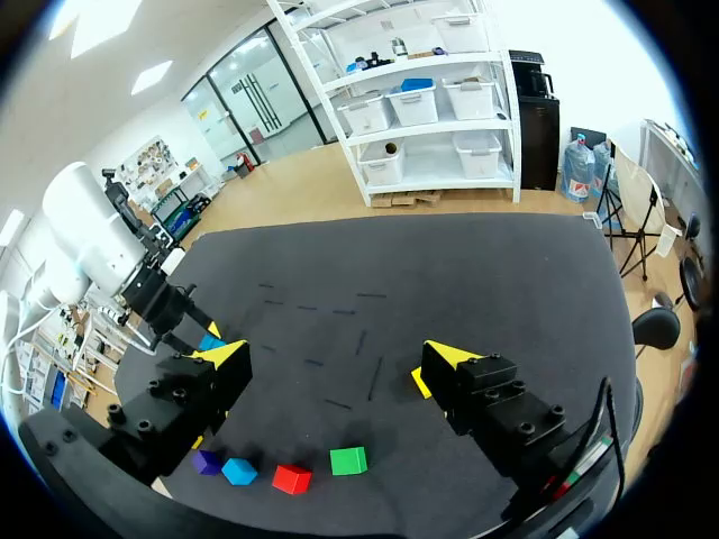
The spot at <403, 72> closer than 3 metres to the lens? yes
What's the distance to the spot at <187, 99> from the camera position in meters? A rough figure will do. 3.2 metres
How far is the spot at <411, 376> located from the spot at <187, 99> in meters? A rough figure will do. 5.7 metres
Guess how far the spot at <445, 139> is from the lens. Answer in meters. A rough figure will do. 1.7 metres
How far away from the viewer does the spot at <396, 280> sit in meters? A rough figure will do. 0.3 metres
